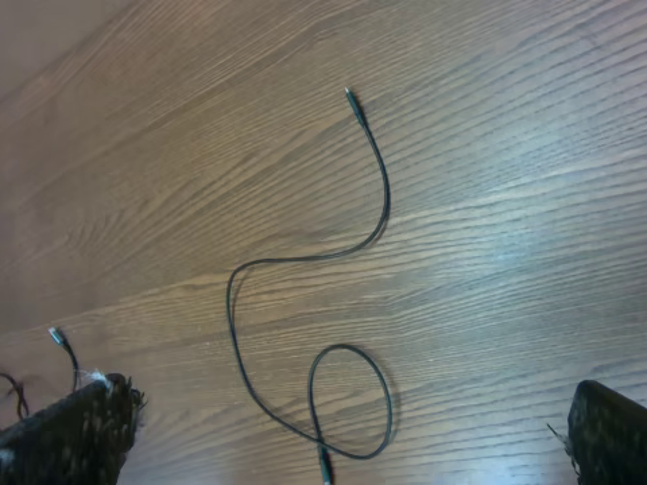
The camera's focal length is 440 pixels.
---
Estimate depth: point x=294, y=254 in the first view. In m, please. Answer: 0.487 m from the camera.
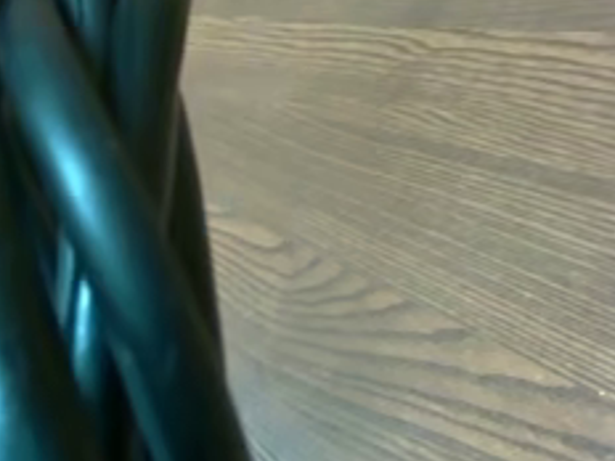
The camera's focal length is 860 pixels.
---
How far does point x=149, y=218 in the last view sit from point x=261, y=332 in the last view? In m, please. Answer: It comes to 0.518 m.
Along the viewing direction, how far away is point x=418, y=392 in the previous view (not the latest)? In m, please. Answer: 0.423 m or so.
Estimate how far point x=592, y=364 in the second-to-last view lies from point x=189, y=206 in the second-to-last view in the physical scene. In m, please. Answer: Somewhere around 0.471 m.
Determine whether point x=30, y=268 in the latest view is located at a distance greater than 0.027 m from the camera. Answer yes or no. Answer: yes
